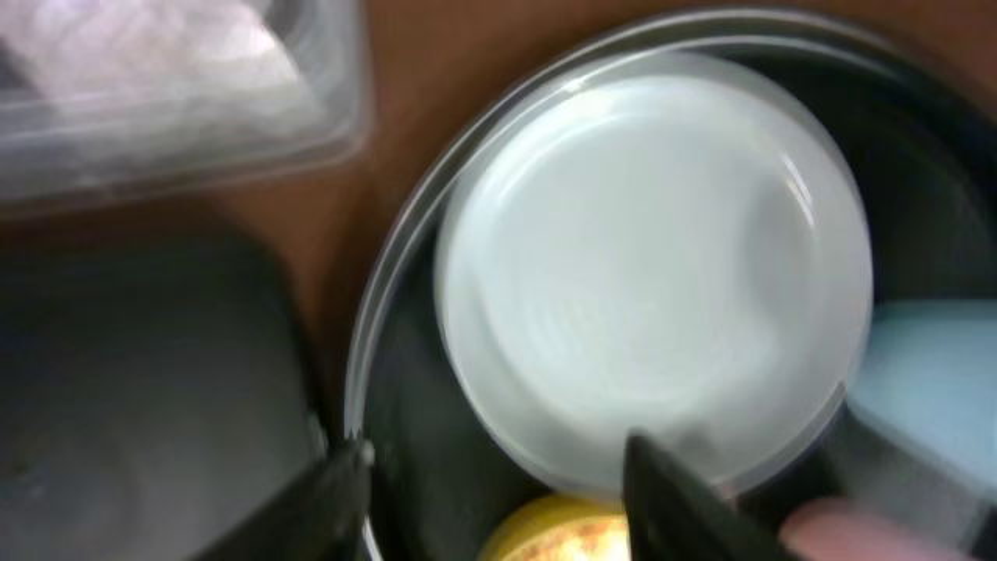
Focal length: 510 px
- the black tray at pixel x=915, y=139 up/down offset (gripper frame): Up: 27 mm.
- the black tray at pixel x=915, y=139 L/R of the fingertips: Right.
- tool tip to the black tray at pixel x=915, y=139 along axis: 182 mm.
